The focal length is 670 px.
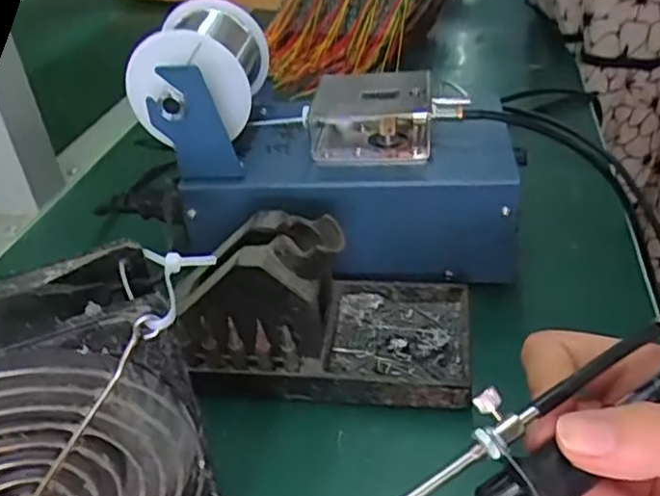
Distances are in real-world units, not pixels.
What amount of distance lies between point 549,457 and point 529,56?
0.56 metres

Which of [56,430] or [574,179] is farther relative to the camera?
[574,179]

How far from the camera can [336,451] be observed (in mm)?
293

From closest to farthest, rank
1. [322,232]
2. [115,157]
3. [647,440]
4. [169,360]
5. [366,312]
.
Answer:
[647,440], [169,360], [322,232], [366,312], [115,157]

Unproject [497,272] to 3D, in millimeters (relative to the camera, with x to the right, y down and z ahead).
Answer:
(92, 13, 368)

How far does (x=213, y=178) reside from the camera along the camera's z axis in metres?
0.36

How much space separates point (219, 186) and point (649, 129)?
47.1 cm

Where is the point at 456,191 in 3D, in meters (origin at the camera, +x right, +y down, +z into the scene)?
(0.063, -0.028, 0.337)

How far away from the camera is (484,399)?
199 mm

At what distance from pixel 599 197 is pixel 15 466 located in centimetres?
34.6

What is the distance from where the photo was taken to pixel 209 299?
0.31 meters

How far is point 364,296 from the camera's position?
0.36 meters

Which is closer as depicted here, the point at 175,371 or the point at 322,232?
the point at 175,371

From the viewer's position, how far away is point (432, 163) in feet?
1.19

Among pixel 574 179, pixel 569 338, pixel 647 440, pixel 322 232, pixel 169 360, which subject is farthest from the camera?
pixel 574 179

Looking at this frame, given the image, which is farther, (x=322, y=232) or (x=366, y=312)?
(x=366, y=312)

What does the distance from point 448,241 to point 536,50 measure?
0.40m

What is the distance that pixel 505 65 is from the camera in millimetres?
705

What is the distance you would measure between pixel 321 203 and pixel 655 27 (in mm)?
419

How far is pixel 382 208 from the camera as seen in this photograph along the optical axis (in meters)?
0.35

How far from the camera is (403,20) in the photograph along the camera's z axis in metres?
0.69

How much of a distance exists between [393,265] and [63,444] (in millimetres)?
214

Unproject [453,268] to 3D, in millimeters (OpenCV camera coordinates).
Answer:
(68, 11, 369)
